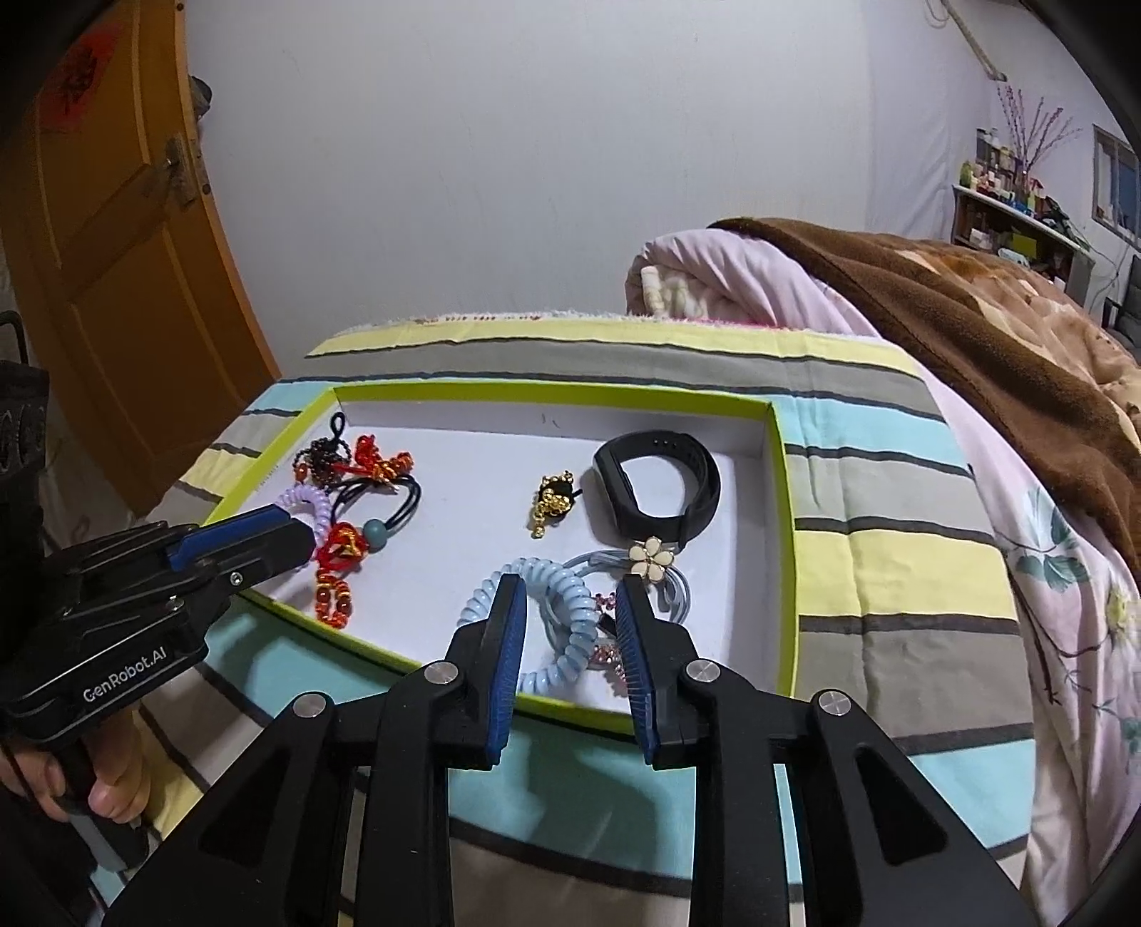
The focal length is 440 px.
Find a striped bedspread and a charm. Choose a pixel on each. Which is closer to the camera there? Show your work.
Striped bedspread: at (572, 831), depth ≈ 10.5 cm
Charm: at (556, 493), depth ≈ 19.5 cm
Comparison: 10.5 < 19.5
Closer: striped bedspread
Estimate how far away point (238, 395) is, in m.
0.868
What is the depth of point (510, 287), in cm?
119.7
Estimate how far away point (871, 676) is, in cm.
12.1
